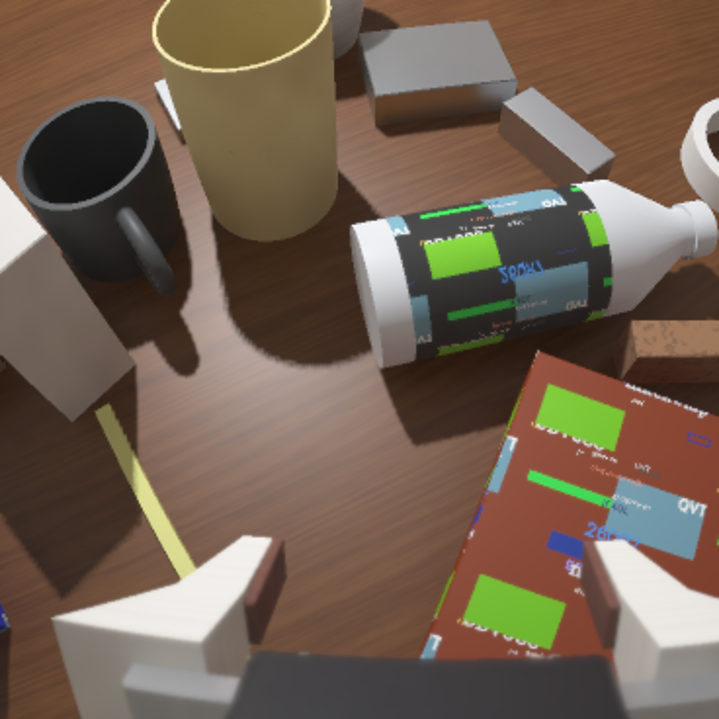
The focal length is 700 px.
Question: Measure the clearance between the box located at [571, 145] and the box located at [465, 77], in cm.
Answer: Roughly 0.9 cm.

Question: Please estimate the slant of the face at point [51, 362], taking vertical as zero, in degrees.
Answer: Roughly 0 deg.

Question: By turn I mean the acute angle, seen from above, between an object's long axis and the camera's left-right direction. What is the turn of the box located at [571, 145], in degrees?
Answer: Roughly 52 deg.

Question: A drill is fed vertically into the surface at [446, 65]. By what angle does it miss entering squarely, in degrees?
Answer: Roughly 0 deg.

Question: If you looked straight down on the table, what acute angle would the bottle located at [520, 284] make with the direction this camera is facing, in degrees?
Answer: Roughly 82 deg.

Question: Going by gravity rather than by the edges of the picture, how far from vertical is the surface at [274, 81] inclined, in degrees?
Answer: Roughly 0 deg.

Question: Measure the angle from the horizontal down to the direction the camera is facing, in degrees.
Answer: Roughly 65 deg.

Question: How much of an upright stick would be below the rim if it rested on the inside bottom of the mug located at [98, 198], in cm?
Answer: Roughly 6.8 cm.

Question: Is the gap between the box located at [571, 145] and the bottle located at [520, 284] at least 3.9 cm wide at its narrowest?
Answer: No.

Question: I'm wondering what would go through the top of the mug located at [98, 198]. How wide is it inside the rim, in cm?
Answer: Roughly 6.9 cm.

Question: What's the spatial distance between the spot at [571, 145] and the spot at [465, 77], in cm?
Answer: Roughly 8.0 cm.

